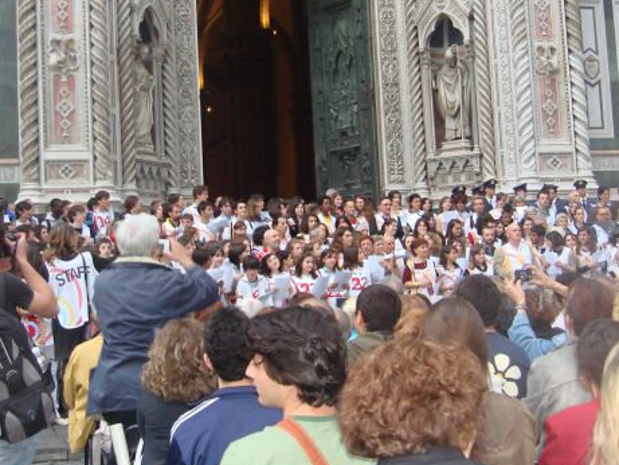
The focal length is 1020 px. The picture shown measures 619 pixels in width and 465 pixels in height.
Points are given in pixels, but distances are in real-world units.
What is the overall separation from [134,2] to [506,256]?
6686 millimetres

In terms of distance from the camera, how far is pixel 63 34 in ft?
46.1

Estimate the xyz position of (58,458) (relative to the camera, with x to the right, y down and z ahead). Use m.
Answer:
(-1.92, 1.73, 7.82)

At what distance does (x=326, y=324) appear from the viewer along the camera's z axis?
3.31 metres

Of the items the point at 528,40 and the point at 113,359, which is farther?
the point at 528,40

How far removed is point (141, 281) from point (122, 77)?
9.82 m

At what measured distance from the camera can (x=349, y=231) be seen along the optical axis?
1162cm

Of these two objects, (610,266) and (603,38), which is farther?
(603,38)

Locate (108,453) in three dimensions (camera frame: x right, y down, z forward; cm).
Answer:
(-110, 120, 557)

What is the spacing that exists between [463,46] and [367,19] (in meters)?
1.71

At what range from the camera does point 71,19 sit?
14.1m

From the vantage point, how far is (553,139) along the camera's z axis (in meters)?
16.4

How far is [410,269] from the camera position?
11.3 meters

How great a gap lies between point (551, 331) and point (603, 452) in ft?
10.2

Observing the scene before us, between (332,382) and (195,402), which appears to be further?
(195,402)

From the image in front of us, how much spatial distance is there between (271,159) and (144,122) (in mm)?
10104

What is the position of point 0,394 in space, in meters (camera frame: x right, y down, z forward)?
(-1.38, 0.72, 4.53)

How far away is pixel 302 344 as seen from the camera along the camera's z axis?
3185 millimetres

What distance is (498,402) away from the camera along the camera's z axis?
145 inches

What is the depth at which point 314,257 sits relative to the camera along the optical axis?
10658 millimetres

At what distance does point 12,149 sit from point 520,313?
10138 millimetres

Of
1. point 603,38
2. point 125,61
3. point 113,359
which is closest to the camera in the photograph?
point 113,359

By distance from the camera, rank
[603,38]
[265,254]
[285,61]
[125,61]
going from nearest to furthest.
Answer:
1. [265,254]
2. [125,61]
3. [603,38]
4. [285,61]
